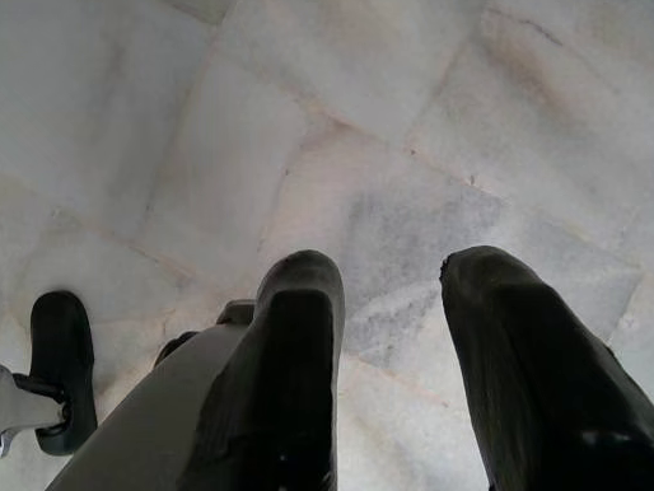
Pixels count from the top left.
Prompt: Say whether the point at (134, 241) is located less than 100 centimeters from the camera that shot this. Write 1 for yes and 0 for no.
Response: 1

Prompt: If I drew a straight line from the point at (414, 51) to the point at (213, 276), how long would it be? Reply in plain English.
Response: They're about 38.3 centimeters apart.

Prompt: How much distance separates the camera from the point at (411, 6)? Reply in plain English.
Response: Approximately 64.1 centimeters.

